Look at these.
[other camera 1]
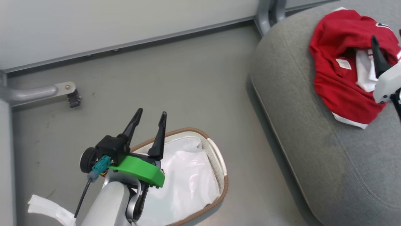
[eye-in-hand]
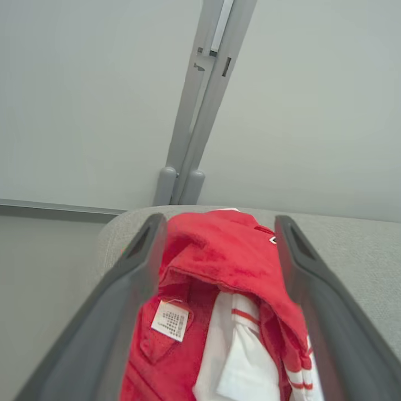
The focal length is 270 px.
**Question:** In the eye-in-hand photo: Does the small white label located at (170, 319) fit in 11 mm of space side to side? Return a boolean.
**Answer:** false

